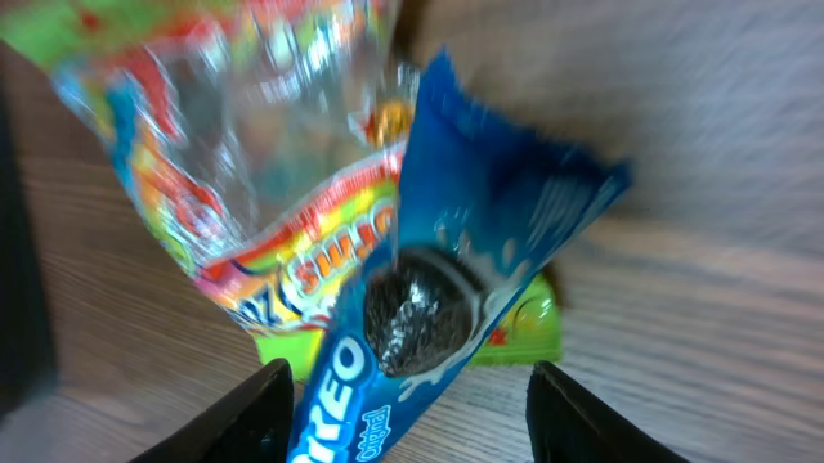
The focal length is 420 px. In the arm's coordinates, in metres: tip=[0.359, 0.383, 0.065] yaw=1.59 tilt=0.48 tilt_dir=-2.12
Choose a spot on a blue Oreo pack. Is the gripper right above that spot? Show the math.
Blue Oreo pack: pixel (425, 320)
Going straight down, the gripper lands at: (442, 342)
Gap right in the picture ≈ -0.004 m
Gap up in the picture ≈ 0.007 m
Picture right, in the arm's axes = (cos(yaw), sin(yaw)) = (cos(1.59), sin(1.59)) = (-0.019, 1.000)
Picture up, in the arm's axes = (-sin(yaw), cos(yaw)) = (-1.000, -0.019)
Move = gap right · picture right + gap up · picture up = -0.004 · (-0.019, 1.000) + 0.007 · (-1.000, -0.019) = (-0.007, -0.004) m
Goal = tip + move = (0.359, 0.383) + (-0.007, -0.004) = (0.352, 0.379) m
Length of the move = √((-0.007)² + (-0.004)²) = 0.008 m
Lined up (within 0.02 m)? 0.008 < 0.02, so yes
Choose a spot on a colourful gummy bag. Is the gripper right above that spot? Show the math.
Colourful gummy bag: pixel (269, 167)
Going straight down, the gripper lands at: (442, 342)
Gap right in the picture ≈ -0.059 m
Gap up in the picture ≈ 0.047 m
Picture right, in the arm's axes = (cos(yaw), sin(yaw)) = (cos(1.59), sin(1.59)) = (-0.019, 1.000)
Picture up, in the arm's axes = (-sin(yaw), cos(yaw)) = (-1.000, -0.019)
Move = gap right · picture right + gap up · picture up = -0.059 · (-0.019, 1.000) + 0.047 · (-1.000, -0.019) = (-0.046, -0.060) m
Goal = tip + move = (0.359, 0.383) + (-0.046, -0.060) = (0.313, 0.323) m
Length of the move = √((-0.046)² + (-0.060)²) = 0.076 m
Lined up (within 0.02 m)? 0.076 ≥ 0.02, so no
